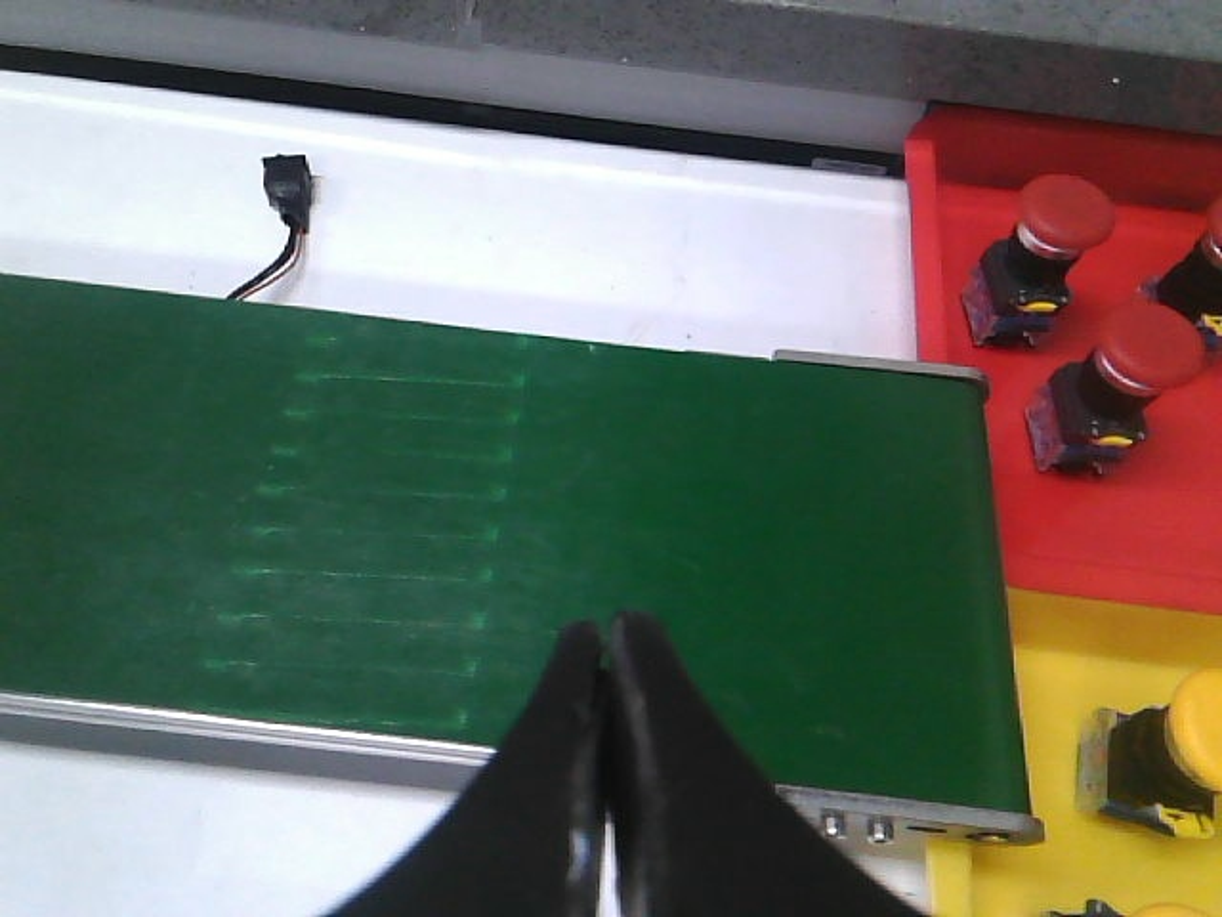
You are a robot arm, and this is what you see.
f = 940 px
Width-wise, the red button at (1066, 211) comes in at 3.5 cm.
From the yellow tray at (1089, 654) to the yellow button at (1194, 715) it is 8.1 cm.
